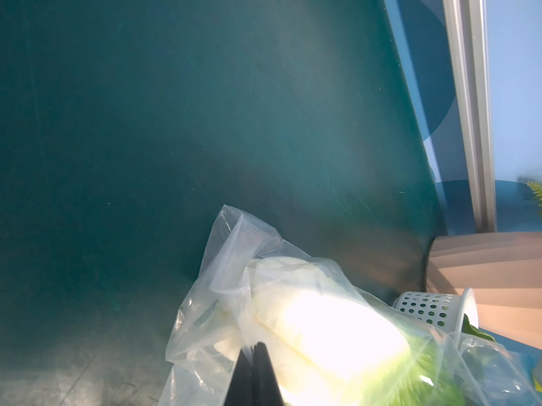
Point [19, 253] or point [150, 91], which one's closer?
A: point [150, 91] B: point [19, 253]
B
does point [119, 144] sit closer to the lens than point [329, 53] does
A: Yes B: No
A
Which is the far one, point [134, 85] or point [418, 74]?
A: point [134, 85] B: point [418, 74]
B
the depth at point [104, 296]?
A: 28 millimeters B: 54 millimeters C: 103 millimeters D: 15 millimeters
C
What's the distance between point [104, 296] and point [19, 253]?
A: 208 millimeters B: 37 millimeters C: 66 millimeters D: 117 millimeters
B
